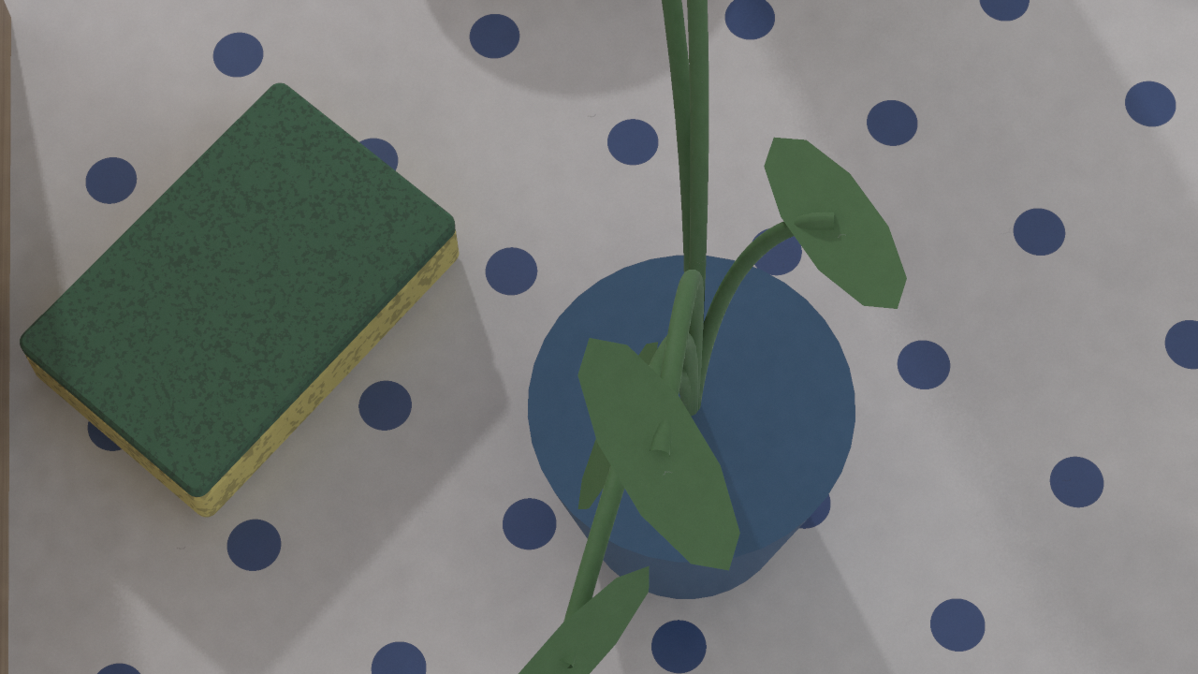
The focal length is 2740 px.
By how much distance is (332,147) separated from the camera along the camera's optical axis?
794mm

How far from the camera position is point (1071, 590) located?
0.768 meters

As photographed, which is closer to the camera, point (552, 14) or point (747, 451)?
point (747, 451)

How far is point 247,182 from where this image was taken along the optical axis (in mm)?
790

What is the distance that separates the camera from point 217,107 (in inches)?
32.54

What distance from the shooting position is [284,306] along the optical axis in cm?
77.5

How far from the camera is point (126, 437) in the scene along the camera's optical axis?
762mm

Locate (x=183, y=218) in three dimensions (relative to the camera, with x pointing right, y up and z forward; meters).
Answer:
(-0.119, 0.034, 0.786)

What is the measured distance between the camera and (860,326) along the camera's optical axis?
0.798 metres

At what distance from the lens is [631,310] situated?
2.356 ft

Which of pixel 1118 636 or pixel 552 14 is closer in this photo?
pixel 1118 636

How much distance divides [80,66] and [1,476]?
13.6 cm

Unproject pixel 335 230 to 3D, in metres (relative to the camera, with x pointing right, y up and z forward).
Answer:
(-0.075, 0.030, 0.784)

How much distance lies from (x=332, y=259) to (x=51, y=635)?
0.431ft

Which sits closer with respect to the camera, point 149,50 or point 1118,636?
point 1118,636

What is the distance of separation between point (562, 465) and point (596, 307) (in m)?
0.045

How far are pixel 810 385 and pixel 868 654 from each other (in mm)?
94

